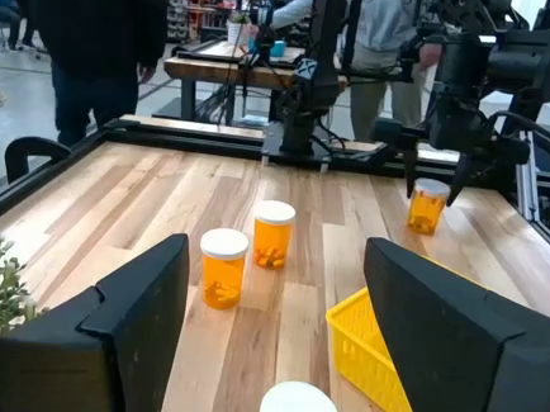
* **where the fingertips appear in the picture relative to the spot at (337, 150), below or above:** below
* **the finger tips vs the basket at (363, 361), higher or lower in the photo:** higher
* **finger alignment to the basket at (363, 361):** 7.6 cm to the right; 17.0 cm down
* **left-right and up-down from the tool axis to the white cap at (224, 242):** 3.1 cm to the left; 12.3 cm down
